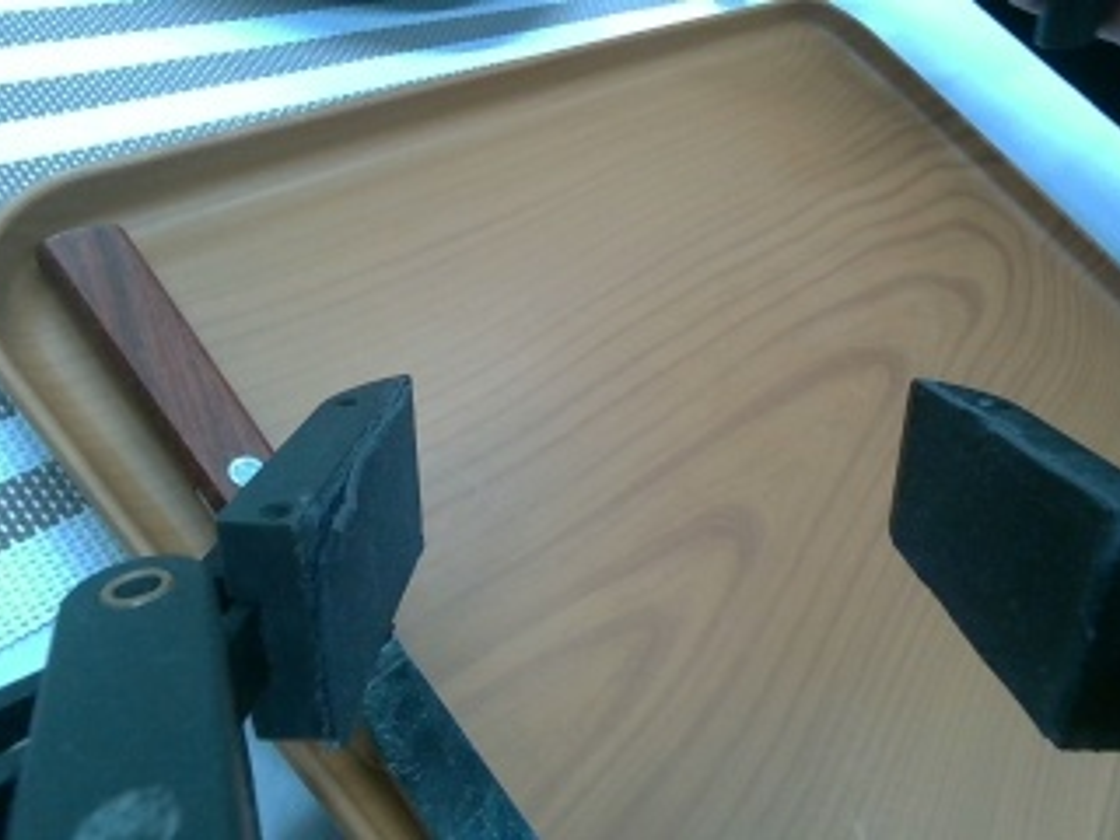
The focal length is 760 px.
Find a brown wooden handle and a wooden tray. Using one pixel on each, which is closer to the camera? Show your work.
Brown wooden handle: at (92, 260), depth ≈ 14.3 cm
Wooden tray: at (677, 232), depth ≈ 23.6 cm
Depths: 14.3 < 23.6
Closer to the camera: brown wooden handle
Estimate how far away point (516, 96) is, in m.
0.234
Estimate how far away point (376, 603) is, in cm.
8.5
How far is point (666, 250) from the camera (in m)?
0.229
